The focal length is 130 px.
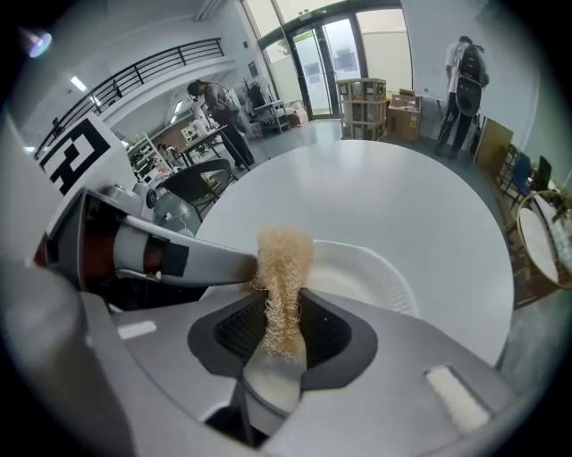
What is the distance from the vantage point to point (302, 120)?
316.7 centimetres

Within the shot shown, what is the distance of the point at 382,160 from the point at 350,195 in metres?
0.128

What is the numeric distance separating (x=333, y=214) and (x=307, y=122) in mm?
4284

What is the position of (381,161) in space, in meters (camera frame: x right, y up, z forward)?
(0.184, 0.123, 0.215)

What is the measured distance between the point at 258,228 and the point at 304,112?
428.5 cm

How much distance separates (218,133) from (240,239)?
183.1 cm

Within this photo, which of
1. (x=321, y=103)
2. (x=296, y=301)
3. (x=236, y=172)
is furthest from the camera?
(x=321, y=103)

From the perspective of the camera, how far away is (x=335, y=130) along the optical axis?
236.7 centimetres

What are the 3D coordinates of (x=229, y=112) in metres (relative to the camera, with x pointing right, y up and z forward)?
(-0.824, 1.653, 1.556)

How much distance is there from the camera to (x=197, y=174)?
0.789m

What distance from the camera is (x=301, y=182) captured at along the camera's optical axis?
23.8cm

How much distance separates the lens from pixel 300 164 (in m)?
0.275

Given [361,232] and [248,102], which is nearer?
[361,232]

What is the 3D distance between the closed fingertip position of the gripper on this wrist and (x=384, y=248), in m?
0.121

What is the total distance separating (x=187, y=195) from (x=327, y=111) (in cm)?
405.9

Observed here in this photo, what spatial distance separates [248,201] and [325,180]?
0.146m

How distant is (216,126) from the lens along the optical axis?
148.0cm

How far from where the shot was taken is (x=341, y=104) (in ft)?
5.236

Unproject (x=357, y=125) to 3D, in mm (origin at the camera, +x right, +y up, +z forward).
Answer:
(1090, 1517, 1648)

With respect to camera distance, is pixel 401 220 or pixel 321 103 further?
pixel 321 103

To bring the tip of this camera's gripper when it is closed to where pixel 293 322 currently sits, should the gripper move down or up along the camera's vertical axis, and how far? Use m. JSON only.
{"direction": "down", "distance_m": 0.023}

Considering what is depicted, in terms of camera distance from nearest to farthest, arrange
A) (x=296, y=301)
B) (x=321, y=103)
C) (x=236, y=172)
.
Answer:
(x=296, y=301) → (x=236, y=172) → (x=321, y=103)

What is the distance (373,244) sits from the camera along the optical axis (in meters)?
0.137

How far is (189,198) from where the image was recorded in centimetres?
90.5

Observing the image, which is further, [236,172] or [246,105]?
[246,105]

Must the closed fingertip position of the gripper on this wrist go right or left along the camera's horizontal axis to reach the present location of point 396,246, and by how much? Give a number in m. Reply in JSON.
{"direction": "right", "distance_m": 0.129}

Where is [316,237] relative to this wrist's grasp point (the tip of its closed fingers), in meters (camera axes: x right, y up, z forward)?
(0.046, 0.037, 0.058)
